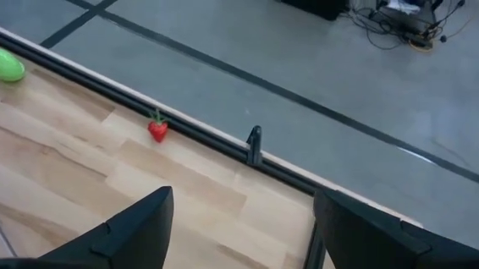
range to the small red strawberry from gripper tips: 0.376 meters
